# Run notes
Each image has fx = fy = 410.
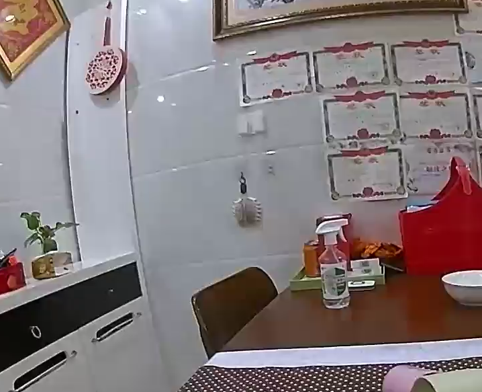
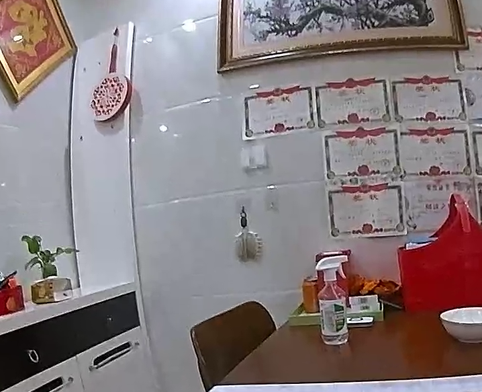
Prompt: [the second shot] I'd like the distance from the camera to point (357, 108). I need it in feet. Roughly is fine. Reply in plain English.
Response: Maybe 5 ft.

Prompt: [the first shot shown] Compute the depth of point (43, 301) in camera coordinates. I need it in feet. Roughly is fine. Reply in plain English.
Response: Depth: 4 ft.

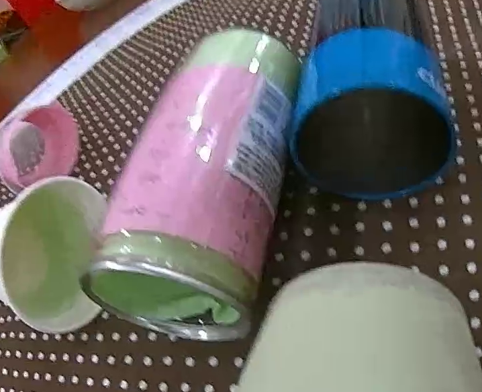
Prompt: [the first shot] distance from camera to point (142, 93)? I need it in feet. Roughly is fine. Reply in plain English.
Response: Roughly 6 ft.

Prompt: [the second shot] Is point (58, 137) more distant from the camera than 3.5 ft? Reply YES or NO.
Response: YES.

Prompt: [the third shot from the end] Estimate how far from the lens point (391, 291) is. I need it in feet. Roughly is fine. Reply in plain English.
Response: The depth is 3 ft.

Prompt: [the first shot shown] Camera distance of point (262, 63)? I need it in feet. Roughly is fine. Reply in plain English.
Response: 5 ft or so.

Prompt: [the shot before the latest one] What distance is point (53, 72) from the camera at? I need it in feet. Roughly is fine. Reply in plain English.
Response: Estimated at 6 ft.

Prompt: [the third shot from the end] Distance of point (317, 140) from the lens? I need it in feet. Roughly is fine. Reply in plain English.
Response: I'd estimate 5 ft.

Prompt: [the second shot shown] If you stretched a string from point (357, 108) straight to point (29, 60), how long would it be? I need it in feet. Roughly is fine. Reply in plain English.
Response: Best guess: 5 ft.

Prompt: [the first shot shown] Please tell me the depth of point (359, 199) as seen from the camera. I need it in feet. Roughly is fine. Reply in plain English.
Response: 5 ft.

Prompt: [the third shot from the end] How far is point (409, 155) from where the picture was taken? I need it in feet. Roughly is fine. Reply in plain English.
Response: Maybe 5 ft.

